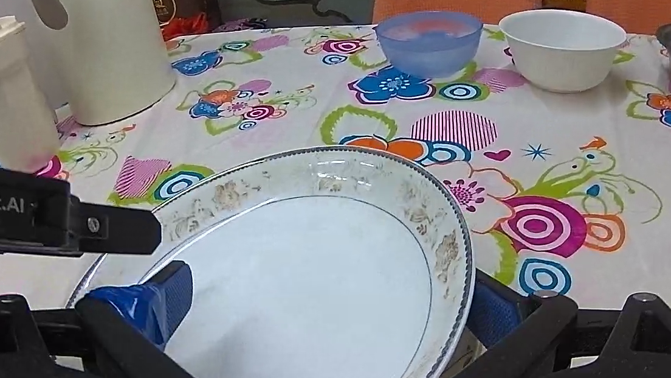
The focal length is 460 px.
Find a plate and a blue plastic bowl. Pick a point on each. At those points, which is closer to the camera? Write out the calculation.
Plate: at (332, 265), depth ≈ 16.1 cm
Blue plastic bowl: at (443, 54), depth ≈ 36.9 cm
Depths: 16.1 < 36.9
Closer: plate
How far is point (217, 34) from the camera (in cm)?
66.4
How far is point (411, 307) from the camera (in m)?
0.134
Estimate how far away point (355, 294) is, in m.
0.148
